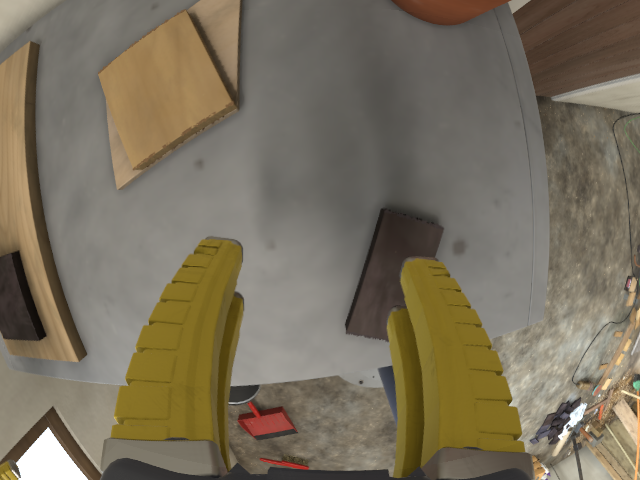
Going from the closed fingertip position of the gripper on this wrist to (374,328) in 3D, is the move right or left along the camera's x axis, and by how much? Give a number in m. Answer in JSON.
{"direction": "right", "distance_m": 0.043}

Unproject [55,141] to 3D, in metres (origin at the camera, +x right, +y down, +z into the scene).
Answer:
(-0.263, -0.098, 0.203)

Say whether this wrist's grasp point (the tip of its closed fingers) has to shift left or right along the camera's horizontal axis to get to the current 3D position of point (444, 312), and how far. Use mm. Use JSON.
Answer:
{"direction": "right", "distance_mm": 45}

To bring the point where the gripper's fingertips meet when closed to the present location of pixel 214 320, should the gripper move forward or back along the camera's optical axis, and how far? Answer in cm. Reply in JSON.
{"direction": "back", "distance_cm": 5.9}

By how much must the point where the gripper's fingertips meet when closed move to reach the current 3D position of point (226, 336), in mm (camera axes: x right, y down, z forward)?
(-40, 16, -25)

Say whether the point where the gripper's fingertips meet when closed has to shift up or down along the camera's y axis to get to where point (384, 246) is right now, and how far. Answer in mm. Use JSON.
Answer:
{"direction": "up", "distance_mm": 20}

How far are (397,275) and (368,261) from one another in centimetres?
2.5

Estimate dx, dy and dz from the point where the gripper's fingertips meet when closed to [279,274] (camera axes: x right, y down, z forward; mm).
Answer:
(-32, 2, 88)

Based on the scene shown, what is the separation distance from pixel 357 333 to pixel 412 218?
9.9 centimetres

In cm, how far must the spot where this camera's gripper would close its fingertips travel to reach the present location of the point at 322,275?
8.9

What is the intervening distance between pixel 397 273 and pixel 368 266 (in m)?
0.024

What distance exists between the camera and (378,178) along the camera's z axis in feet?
0.722

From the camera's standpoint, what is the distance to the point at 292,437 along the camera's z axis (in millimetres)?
1342

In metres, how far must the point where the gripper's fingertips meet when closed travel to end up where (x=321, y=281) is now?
0.090

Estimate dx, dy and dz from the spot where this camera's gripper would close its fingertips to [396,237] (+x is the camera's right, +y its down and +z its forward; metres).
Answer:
(0.056, -0.027, 0.070)

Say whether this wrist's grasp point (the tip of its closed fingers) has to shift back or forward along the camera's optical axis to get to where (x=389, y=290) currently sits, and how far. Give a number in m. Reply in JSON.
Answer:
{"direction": "forward", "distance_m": 0.078}

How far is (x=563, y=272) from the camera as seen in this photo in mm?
1209

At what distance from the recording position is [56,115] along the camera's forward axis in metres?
0.197

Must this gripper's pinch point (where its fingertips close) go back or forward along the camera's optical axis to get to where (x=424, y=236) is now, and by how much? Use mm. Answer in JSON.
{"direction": "forward", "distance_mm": 70}

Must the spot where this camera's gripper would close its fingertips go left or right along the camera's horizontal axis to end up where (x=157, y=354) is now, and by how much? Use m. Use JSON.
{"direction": "left", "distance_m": 0.043}
